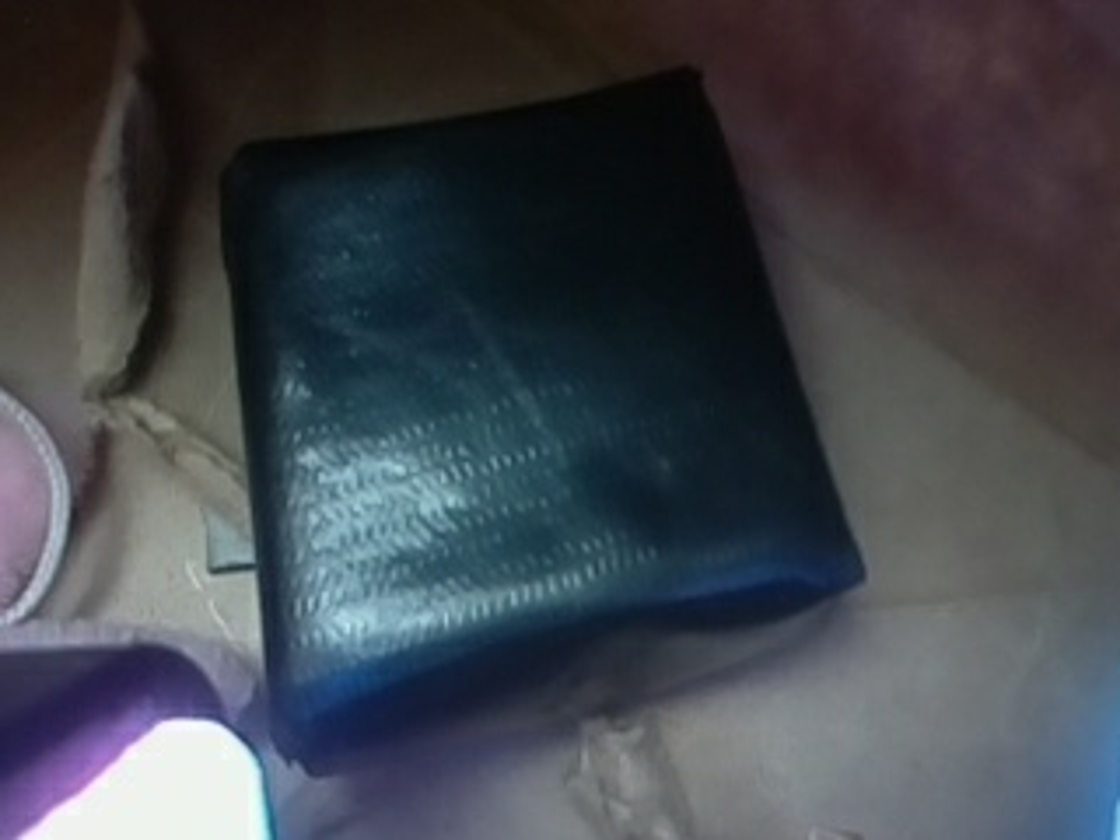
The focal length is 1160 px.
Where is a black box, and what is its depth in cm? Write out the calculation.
Position in the image: (523, 390)
Opposite edges: (249, 469), (775, 298)
Apparent span = √((775 - 249)² + (469 - 298)²) = 553 px
Physical span ≈ 4.3 cm
Depth = focal length × physical span / apparent span = 1160 × 4.3 / 553 = 9.0 cm
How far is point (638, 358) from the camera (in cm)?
9.0
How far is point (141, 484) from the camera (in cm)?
10.1
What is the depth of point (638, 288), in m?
0.093
